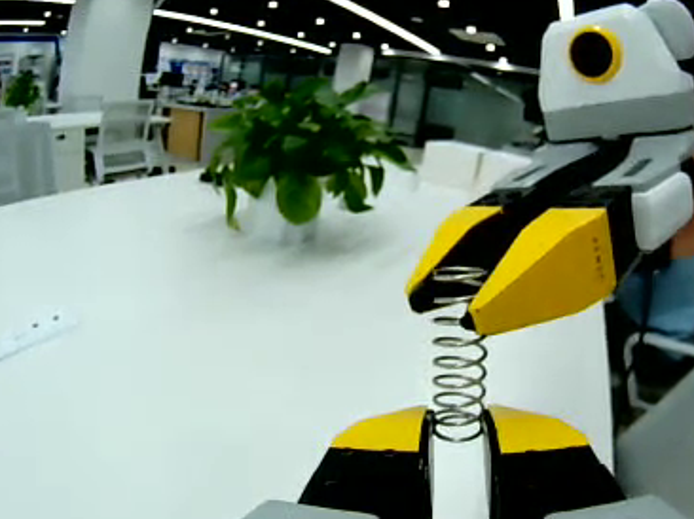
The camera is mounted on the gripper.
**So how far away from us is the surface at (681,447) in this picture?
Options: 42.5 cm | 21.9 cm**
21.9 cm

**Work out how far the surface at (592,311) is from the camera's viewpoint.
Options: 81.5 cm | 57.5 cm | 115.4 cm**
57.5 cm

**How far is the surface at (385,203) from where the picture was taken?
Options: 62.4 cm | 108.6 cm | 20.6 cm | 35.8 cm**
108.6 cm

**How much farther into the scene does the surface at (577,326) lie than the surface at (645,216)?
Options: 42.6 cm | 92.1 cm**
42.6 cm

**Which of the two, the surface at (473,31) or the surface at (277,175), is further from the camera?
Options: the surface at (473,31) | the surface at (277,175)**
the surface at (473,31)

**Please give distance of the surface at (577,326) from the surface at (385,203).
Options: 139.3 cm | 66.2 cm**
66.2 cm

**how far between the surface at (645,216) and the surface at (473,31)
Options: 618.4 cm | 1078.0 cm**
618.4 cm

